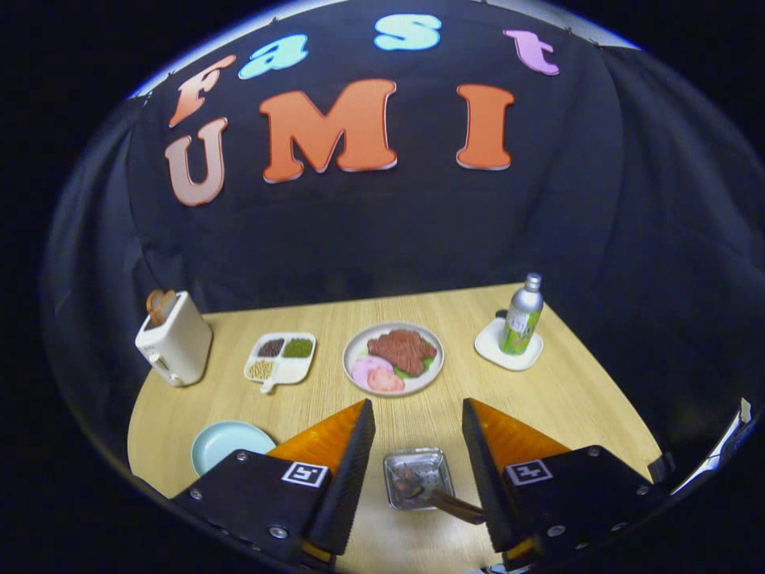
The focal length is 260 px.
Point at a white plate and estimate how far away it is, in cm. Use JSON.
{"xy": [357, 349], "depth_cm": 55.4}
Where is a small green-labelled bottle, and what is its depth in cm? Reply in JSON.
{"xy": [527, 301], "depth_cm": 45.8}
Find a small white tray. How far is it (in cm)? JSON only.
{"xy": [289, 371], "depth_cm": 48.8}
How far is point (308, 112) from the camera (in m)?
0.448
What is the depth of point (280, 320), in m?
0.692
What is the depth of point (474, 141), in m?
0.535
